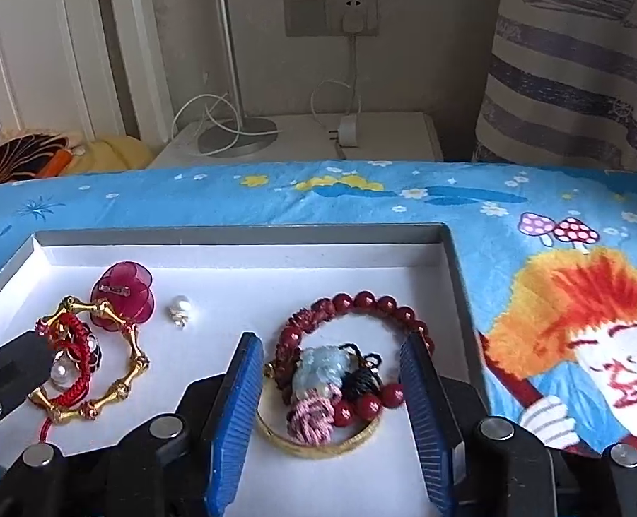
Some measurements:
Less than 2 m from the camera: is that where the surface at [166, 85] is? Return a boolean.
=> true
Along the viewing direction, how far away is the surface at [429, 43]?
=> 0.74 m
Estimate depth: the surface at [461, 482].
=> 0.07 m
